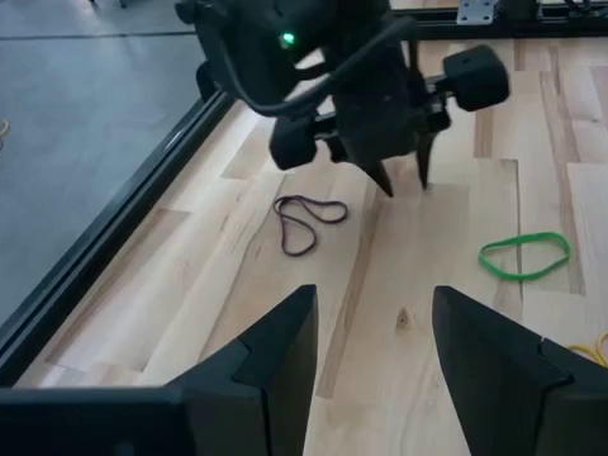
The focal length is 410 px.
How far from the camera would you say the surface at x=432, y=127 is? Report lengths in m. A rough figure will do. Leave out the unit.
0.31

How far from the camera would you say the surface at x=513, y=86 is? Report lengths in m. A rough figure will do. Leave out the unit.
0.48

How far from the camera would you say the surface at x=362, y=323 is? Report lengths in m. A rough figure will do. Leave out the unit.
0.30

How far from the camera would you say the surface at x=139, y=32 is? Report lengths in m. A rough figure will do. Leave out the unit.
3.49

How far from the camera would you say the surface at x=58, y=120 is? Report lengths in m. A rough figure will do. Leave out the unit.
2.65

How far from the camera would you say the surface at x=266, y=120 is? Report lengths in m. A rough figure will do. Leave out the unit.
0.53

